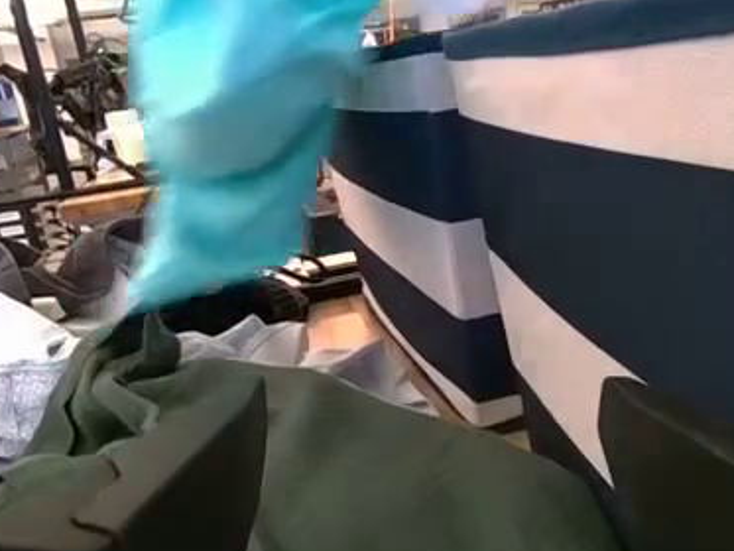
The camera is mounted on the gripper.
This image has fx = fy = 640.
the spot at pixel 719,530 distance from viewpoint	73 mm
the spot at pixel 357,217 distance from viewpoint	608 mm
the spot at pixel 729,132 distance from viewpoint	119 mm
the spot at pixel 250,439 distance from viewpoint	94 mm
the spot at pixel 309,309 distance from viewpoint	743 mm
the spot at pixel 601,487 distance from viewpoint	245 mm
